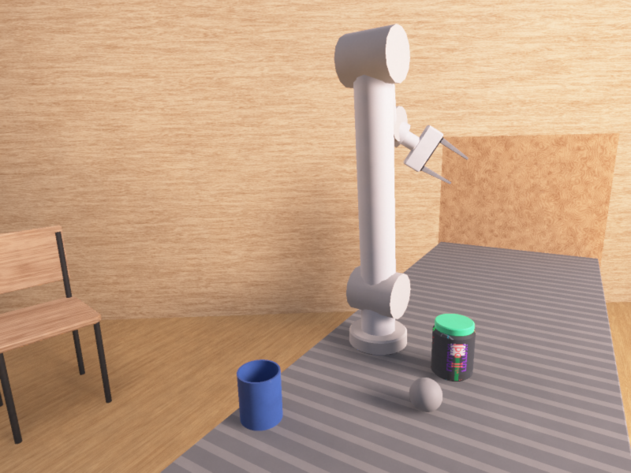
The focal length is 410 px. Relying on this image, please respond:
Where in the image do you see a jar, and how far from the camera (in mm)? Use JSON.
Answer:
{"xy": [453, 347], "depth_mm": 786}

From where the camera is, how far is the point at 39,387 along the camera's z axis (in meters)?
2.206

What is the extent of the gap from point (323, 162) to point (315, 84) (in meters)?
0.504

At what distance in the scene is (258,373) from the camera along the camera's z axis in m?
0.738

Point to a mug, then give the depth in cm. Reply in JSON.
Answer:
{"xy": [259, 396], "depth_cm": 67.0}

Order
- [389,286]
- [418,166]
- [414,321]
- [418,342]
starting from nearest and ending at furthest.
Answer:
[389,286] → [418,342] → [414,321] → [418,166]

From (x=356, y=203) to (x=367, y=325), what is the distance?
2.000m

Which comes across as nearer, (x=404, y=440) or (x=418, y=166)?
(x=404, y=440)

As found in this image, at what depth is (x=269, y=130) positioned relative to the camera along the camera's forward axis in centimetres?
274.7

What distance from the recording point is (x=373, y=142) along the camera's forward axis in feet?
2.651

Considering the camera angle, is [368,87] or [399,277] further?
[399,277]

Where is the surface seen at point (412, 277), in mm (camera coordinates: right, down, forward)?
(330, 140, 1399)

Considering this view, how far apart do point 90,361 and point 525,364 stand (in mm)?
2433

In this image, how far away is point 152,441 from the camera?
1786 mm

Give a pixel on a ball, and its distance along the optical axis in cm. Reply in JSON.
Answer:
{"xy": [425, 394], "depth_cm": 69.8}

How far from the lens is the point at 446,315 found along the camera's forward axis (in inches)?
33.05

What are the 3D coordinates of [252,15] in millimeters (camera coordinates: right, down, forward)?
(-397, -1382, 2582)

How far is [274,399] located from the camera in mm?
684

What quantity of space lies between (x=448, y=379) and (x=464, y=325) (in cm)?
11.1

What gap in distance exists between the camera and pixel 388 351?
2.970ft
